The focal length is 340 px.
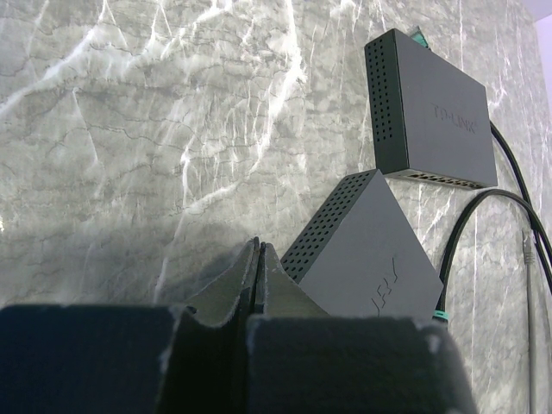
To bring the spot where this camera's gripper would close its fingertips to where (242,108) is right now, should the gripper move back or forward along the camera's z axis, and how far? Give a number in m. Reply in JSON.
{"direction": "forward", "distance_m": 0.022}

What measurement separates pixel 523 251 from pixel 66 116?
0.49m

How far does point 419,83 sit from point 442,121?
0.125 feet

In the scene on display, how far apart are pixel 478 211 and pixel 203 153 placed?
306 mm

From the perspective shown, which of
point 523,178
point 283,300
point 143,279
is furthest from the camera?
point 523,178

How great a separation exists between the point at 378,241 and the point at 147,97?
13.6cm

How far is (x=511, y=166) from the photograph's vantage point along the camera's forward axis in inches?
16.10

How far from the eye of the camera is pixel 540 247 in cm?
43.3

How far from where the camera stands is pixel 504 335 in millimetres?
343

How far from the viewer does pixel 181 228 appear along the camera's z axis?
14.3 cm

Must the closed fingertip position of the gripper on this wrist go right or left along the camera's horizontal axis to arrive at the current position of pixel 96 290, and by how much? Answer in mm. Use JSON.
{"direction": "left", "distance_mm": 58}

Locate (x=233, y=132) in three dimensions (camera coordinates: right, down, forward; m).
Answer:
(-0.020, -0.038, 0.166)

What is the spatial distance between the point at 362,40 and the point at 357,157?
0.308 ft

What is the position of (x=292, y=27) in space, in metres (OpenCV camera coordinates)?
(0.011, -0.110, 0.203)

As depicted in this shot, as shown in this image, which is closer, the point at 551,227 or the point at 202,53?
the point at 202,53

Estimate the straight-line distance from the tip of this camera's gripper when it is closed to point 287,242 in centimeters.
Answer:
3.2

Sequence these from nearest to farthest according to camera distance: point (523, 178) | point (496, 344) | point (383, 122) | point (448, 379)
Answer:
1. point (448, 379)
2. point (383, 122)
3. point (496, 344)
4. point (523, 178)

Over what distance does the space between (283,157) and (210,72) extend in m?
0.06

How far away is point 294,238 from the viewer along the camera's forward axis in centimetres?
18.2

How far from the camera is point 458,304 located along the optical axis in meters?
0.29

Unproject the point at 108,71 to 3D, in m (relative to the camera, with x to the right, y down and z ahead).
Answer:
(-0.066, -0.055, 0.132)

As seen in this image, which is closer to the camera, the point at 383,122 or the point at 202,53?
the point at 202,53

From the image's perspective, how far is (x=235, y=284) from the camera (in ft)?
0.31

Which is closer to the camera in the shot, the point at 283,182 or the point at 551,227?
the point at 283,182

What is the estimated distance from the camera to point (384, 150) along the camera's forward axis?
0.23 meters

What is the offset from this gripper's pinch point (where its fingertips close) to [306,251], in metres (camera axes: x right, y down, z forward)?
(0.021, 0.003, 0.016)

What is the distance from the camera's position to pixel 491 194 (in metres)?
0.36
